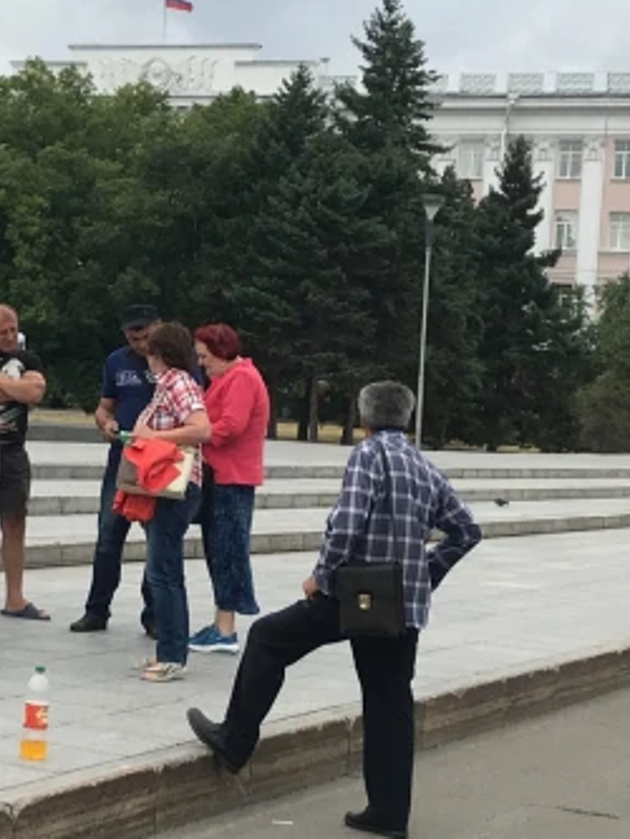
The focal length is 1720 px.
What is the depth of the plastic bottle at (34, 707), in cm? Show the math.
Opposite edges: (38, 665), (32, 762)
Actual size ≈ 36.7 cm
Apparent size = √((38 − 32)² + (762 − 665)²) = 97 px
Depth = focal length × actual size ÷ apparent size = 1720 × 36.7 ÷ 97 = 650.8 cm
